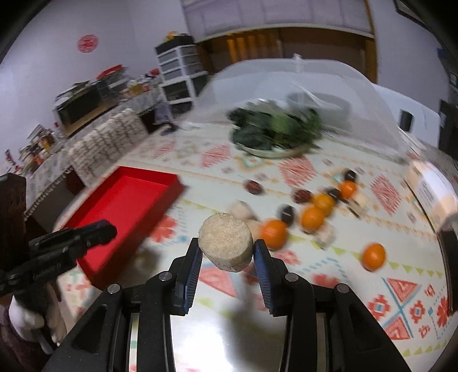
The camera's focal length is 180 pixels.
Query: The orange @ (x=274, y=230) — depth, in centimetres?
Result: 18.8cm from the camera.
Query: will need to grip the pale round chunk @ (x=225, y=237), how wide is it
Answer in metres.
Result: It measures about 0.038m.
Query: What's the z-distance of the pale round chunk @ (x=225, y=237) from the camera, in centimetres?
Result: The depth is 10.8cm.
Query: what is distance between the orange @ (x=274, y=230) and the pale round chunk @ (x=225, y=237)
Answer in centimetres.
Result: Roughly 9.7cm in a straight line.
